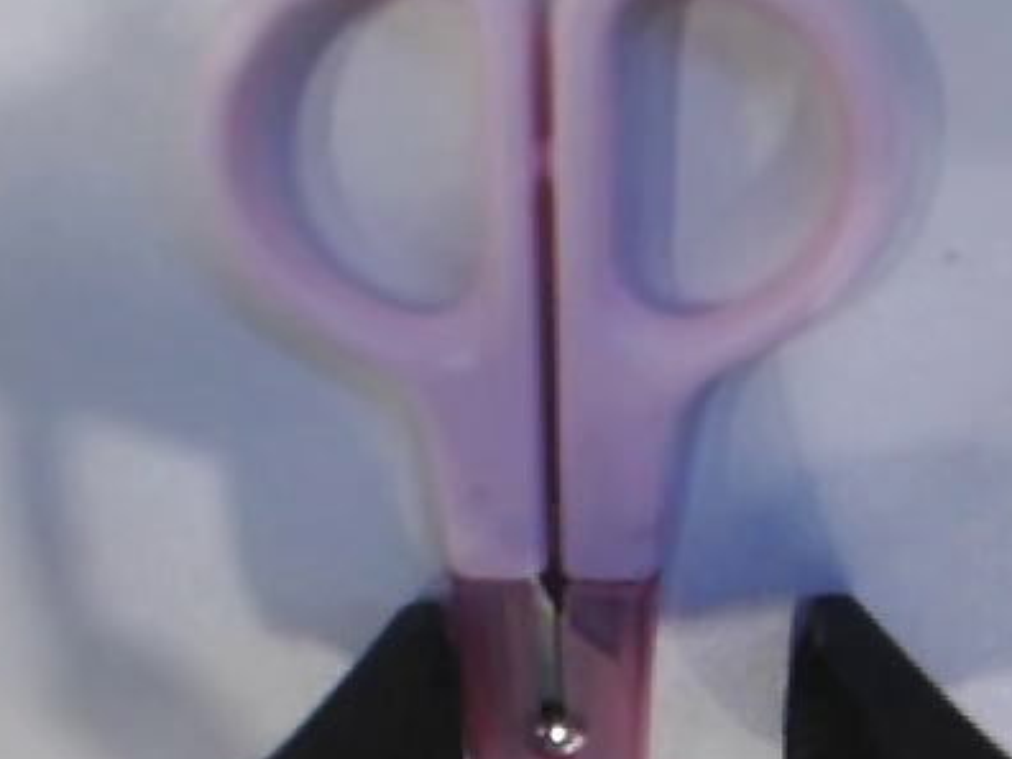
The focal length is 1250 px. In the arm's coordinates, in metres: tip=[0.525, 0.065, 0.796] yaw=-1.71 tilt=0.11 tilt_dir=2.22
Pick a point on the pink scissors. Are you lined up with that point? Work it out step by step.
Pink scissors: at (560, 451)
Spot straight below the gripper: (616, 636)
Offset right in the picture ≈ -0.005 m
Offset up in the picture ≈ 0.023 m
Picture right, in the arm's axes = (cos(yaw), sin(yaw)) = (cos(-1.71), sin(-1.71)) = (-0.139, -0.990)
Picture up, in the arm's axes = (-sin(yaw), cos(yaw)) = (0.990, -0.139)
Move = offset right × picture right + offset up × picture up = -0.005 × (-0.139, -0.990) + 0.023 × (0.990, -0.139) = (0.023, 0.002) m
Goal = tip + move = (0.525, 0.065) + (0.023, 0.002) = (0.548, 0.067) m
Length of the move = √(0.023² + 0.002²) = 0.023 m
Lined up (within 0.02 m)? 0.023 ≥ 0.02, so no
